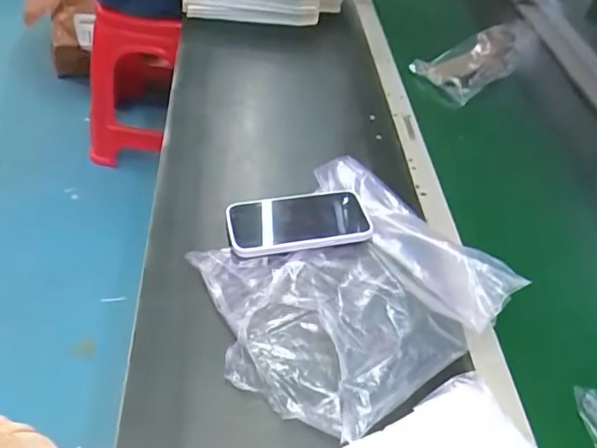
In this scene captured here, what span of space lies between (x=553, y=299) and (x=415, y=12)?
2.206ft

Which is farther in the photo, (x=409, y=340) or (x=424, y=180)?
(x=424, y=180)

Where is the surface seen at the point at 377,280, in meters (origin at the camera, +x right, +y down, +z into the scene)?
(0.079, 0.056, 0.548)

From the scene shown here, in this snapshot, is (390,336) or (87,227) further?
(87,227)

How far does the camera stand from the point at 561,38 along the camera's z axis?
1.19 m

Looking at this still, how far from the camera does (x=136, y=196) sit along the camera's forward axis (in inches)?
63.21

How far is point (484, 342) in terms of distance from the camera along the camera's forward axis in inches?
19.42

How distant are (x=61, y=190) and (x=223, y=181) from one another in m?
1.28

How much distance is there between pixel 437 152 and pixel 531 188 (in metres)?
0.18

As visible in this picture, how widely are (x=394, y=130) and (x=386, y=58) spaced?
8.89 inches

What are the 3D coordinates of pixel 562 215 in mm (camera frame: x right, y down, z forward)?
(429, -13, 892)

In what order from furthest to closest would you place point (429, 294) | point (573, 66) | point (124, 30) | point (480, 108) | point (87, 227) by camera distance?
1. point (87, 227)
2. point (124, 30)
3. point (573, 66)
4. point (480, 108)
5. point (429, 294)

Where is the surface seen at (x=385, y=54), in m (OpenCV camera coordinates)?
(0.141, -0.276, 0.897)

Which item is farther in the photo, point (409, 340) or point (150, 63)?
point (150, 63)

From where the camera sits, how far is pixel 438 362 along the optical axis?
48.1 centimetres

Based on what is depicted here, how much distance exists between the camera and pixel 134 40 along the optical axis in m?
1.40

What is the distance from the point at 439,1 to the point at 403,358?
0.94 metres

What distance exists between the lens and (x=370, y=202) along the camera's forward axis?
0.63 m

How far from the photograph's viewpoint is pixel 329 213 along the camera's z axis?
0.59 metres

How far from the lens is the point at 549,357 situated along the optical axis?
94.6 centimetres

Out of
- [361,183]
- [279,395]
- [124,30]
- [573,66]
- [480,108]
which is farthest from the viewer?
[124,30]

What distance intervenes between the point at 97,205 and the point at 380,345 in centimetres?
139.4

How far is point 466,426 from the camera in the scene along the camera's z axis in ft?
1.45
